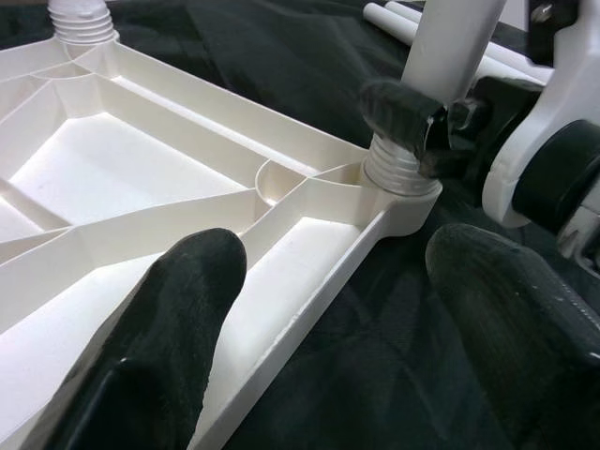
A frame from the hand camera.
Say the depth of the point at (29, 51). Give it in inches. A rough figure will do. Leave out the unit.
12
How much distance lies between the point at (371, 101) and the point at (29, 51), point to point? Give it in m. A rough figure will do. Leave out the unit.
0.29
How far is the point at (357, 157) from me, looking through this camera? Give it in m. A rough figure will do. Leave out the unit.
0.26
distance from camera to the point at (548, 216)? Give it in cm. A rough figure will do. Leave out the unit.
14
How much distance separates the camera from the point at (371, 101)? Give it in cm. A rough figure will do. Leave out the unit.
20
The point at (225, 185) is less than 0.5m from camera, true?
Yes
